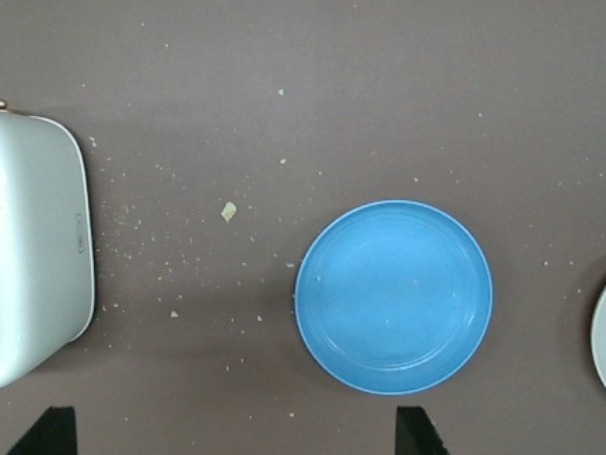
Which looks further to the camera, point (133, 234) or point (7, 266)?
point (133, 234)

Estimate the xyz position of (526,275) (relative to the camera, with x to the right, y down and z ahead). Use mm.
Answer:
(232, 49, 578)

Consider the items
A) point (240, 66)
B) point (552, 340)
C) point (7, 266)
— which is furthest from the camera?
point (552, 340)

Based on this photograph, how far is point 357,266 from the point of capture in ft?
1.840

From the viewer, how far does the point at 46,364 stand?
55.9 centimetres

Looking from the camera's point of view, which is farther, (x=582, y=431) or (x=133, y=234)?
(x=582, y=431)

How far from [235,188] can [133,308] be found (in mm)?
165

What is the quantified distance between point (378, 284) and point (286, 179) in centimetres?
14.4

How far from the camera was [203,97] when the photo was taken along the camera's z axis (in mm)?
540

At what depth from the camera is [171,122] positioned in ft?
1.775

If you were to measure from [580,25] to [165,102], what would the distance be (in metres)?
0.426

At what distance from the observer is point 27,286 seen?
403mm

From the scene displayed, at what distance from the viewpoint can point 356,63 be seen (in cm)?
54.6

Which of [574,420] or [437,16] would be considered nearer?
[437,16]

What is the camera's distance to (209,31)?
53.4 cm

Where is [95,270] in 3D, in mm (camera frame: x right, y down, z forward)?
(-215, 45, 552)

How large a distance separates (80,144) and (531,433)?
561 millimetres

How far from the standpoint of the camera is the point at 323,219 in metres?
0.560

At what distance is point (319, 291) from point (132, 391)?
225mm

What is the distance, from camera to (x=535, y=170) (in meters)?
0.568

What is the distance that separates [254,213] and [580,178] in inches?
13.29

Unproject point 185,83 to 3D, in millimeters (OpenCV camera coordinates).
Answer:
(-119, -146, 538)

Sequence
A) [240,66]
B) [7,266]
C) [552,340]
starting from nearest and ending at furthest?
[7,266]
[240,66]
[552,340]
